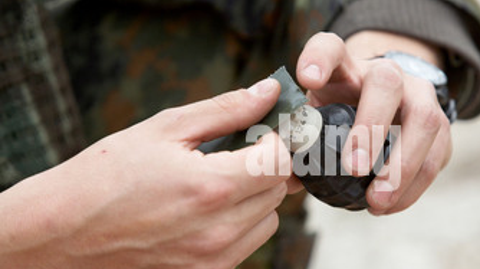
[request] Tell me the width of the dark metal grenade in the real world.
[reply] 2.2 inches.
[request] What's the depth to the dark metal grenade?
[reply] 25.4 inches.
